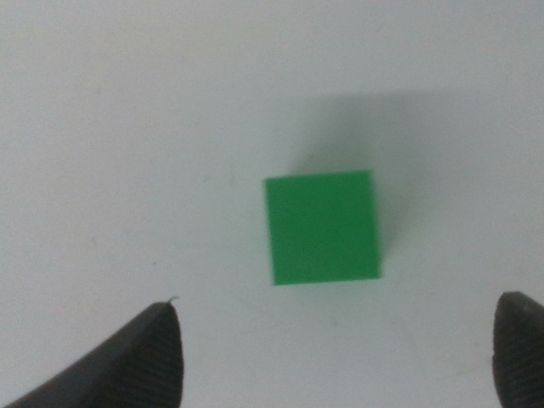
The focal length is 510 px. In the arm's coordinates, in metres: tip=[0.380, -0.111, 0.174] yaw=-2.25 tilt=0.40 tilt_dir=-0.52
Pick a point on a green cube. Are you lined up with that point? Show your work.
Green cube: at (323, 224)
Where the gripper would land: (350, 273)
Offset right in the image ≈ -0.011 m
Offset up in the image ≈ 0.022 m
Image right, in the arm's axes = (cos(yaw), sin(yaw)) = (cos(-2.25), sin(-2.25)) = (-0.628, -0.778)
Image up, in the arm's axes = (-sin(yaw), cos(yaw)) = (0.778, -0.628)
Move = offset right × image right + offset up × image up = -0.011 × (-0.628, -0.778) + 0.022 × (0.778, -0.628) = (0.024, -0.005) m
New position = tip + move = (0.380, -0.111) + (0.024, -0.005) = (0.404, -0.116) m
Distance to move = √(0.024² + (-0.005)²) = 0.025 m
Lined up (within 0.02 m)? 0.025 ≥ 0.02, so no
